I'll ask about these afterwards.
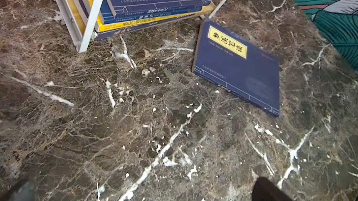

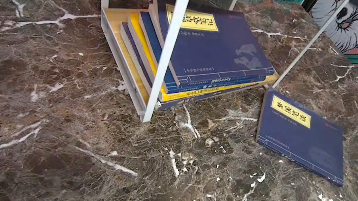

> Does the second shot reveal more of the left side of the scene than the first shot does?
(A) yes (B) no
A
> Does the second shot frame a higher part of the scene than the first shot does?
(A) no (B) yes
B
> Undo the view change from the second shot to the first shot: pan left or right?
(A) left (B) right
A
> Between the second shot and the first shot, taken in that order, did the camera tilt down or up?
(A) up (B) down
B
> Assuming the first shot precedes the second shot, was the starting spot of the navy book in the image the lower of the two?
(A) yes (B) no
B
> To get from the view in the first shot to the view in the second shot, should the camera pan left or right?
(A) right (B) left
B
